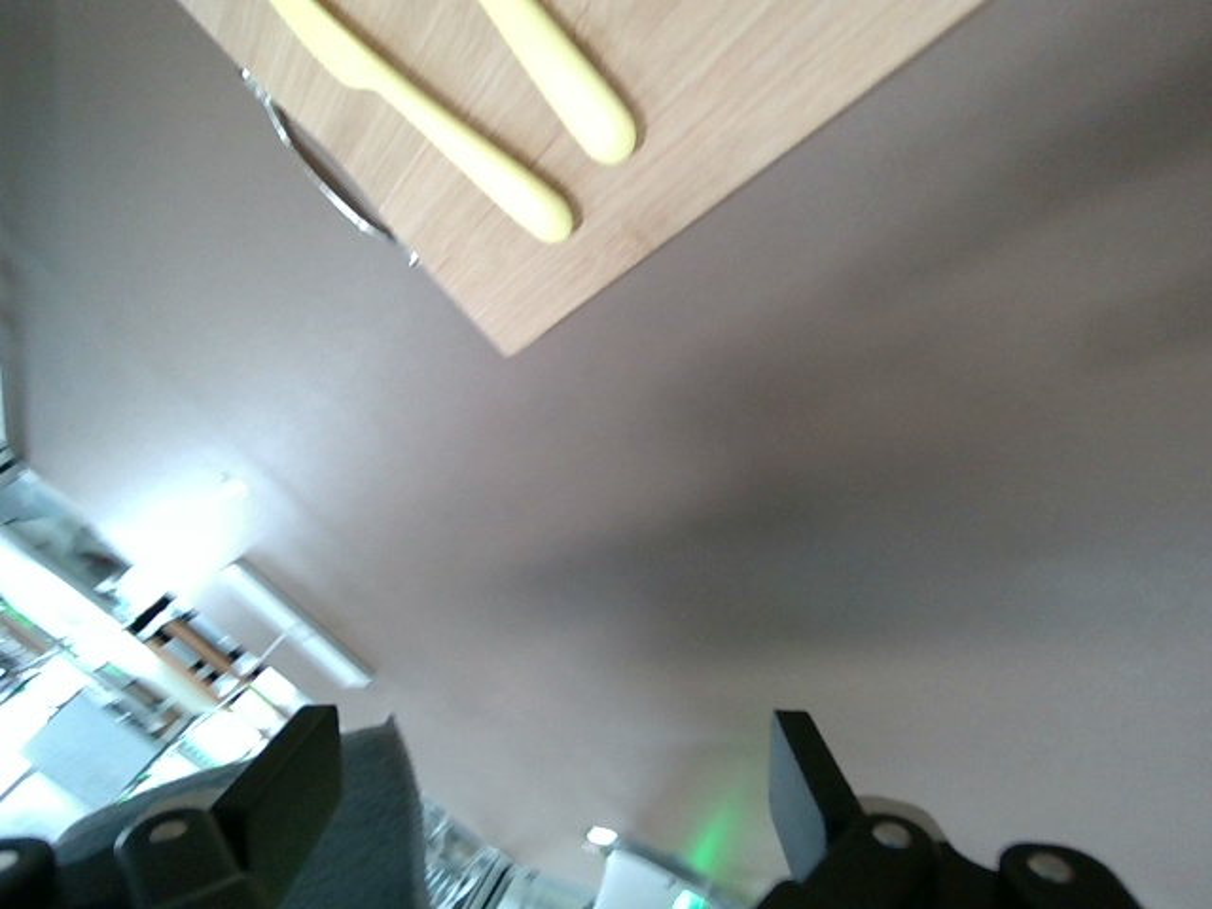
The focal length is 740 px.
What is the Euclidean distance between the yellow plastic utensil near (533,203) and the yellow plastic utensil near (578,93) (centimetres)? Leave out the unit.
4.9
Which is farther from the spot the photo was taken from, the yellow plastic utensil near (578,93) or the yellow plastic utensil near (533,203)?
yellow plastic utensil near (533,203)
